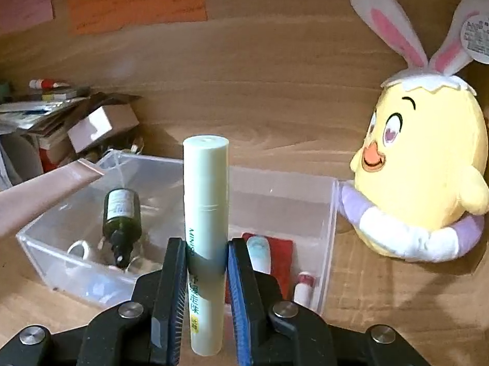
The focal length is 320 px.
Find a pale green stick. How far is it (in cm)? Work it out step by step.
Pixel: (206, 236)
Endpoints: (187, 245), (226, 245)
Size in the image = 226 - 187 = 39 px
Real size ≈ 1.4 cm
Distance = focal length · real size / size in the image = 320 · 1.4 / 39 = 11.5 cm
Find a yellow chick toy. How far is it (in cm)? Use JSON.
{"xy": [423, 179], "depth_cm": 20.7}
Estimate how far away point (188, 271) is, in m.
0.119
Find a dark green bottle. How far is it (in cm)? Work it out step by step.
Pixel: (121, 215)
Endpoints: (102, 228), (141, 228)
Size in the image = 141 - 102 = 39 px
Real size ≈ 4.0 cm
Distance = focal length · real size / size in the image = 320 · 4.0 / 39 = 32.8 cm
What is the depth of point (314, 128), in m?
0.377
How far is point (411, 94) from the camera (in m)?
0.222
